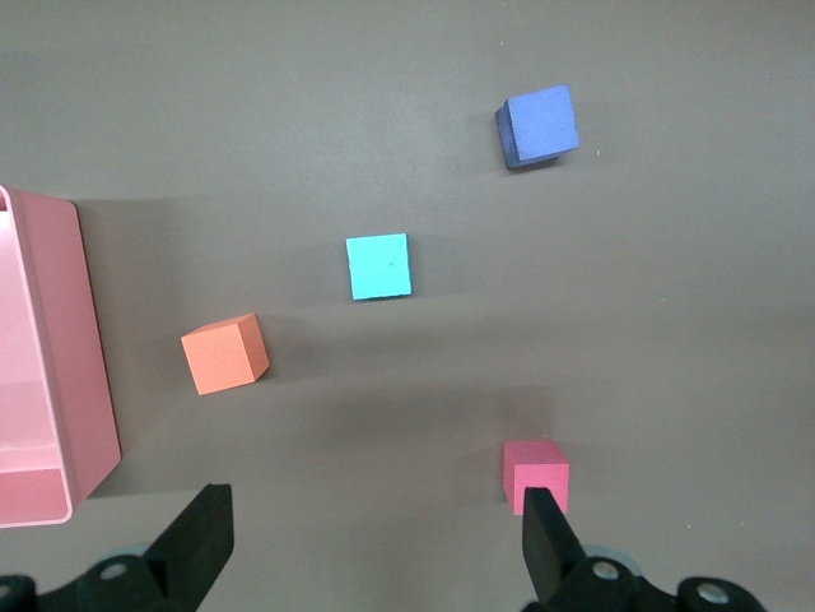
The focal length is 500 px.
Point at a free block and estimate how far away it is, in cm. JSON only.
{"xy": [536, 121], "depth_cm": 45.9}
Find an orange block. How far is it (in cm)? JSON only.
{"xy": [227, 356], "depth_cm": 49.2}
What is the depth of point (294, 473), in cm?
58.0
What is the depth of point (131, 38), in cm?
49.7
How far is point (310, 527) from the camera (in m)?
0.592
